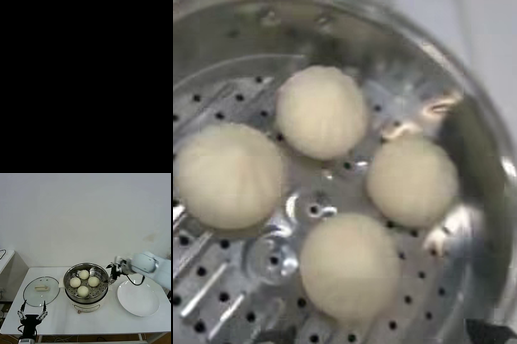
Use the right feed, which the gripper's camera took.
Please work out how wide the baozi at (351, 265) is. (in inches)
2.7 inches.

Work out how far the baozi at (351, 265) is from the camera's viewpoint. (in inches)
10.5 inches.

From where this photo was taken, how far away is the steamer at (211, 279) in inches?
11.2 inches.

